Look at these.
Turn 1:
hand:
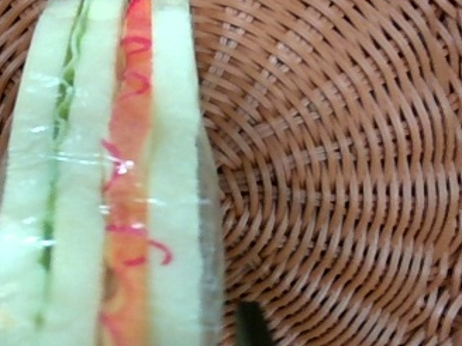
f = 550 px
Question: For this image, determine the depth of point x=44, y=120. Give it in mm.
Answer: 139mm

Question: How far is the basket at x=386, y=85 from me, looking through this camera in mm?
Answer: 196mm

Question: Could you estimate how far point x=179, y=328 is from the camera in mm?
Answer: 121mm

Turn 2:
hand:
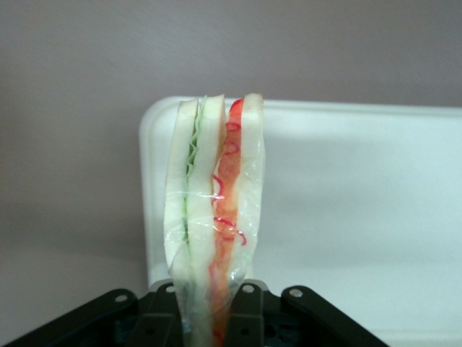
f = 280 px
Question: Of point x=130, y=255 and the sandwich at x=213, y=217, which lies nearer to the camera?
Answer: the sandwich at x=213, y=217

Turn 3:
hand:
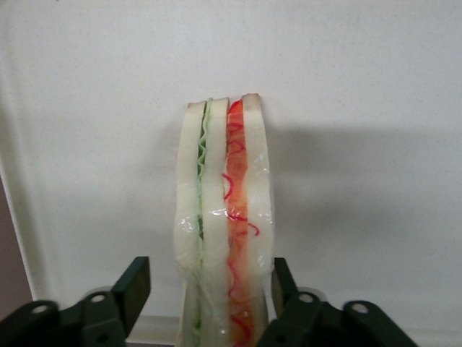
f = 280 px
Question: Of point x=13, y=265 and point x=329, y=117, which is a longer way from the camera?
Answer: point x=13, y=265

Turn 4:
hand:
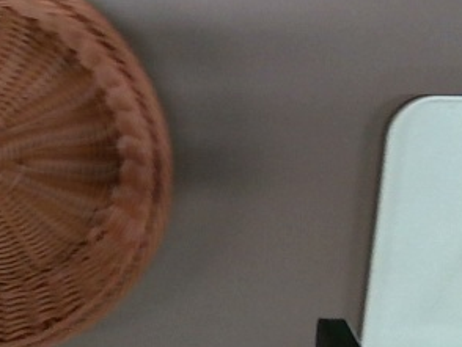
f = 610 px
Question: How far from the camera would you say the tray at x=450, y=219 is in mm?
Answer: 511mm

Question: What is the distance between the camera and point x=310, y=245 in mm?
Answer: 507mm

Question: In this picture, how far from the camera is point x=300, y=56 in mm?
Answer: 449mm

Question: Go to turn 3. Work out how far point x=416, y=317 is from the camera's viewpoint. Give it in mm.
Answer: 225mm

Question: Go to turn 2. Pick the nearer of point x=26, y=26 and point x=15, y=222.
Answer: point x=26, y=26

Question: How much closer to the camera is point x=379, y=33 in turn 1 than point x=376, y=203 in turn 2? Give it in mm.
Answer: 83mm

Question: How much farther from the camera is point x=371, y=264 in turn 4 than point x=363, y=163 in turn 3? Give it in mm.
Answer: 329mm

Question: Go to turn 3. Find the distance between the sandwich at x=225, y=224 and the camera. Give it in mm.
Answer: 127mm

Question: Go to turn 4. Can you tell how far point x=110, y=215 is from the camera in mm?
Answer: 450mm

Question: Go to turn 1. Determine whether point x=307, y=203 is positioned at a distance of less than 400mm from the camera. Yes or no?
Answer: yes

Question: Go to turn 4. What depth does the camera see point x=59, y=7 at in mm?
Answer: 358mm

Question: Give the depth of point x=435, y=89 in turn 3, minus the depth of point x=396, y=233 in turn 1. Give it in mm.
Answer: -39mm

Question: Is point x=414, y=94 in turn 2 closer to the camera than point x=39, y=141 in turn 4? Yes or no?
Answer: yes

